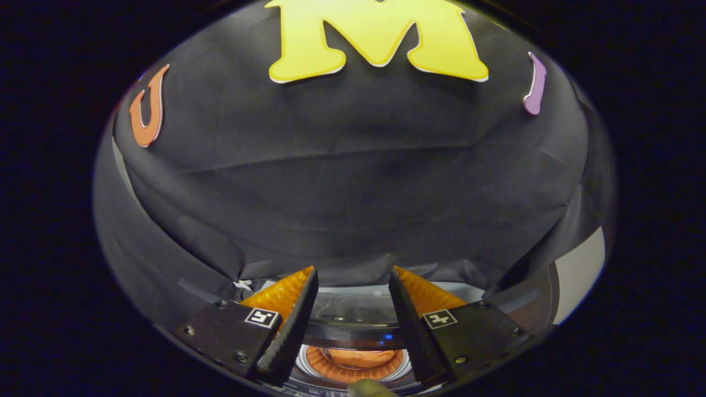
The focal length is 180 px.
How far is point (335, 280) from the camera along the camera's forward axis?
766mm

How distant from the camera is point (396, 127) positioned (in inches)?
11.66

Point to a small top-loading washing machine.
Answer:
(353,317)

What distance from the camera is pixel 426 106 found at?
0.258 meters

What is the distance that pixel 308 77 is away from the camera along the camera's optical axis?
0.208 m

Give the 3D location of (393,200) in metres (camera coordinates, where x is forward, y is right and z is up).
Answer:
(0.463, 0.093, 0.001)

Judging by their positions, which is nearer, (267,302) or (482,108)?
(267,302)

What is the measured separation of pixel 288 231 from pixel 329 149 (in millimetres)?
378

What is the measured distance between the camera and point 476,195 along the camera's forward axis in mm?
467

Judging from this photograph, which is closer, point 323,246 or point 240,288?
point 323,246

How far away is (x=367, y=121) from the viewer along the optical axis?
28.6 cm

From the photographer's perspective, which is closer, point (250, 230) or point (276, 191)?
point (276, 191)

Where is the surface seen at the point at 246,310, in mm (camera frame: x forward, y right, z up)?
(63, -61, -69)

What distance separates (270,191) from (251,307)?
1.302 ft

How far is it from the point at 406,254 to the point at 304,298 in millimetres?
736

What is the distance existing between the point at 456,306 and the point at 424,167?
13.94 inches

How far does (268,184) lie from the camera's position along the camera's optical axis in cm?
39.6

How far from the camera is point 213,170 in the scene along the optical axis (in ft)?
1.109
